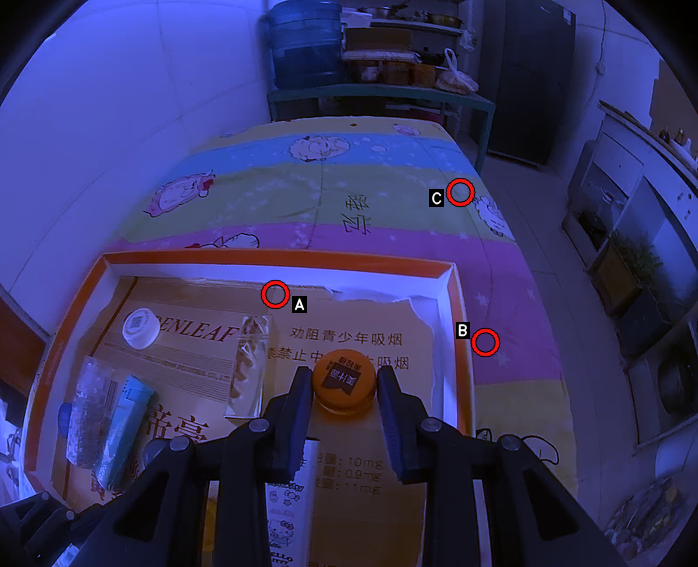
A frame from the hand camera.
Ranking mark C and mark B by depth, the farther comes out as mark C.
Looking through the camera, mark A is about 17.2 centimeters away.
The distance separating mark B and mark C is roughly 18.0 centimeters.
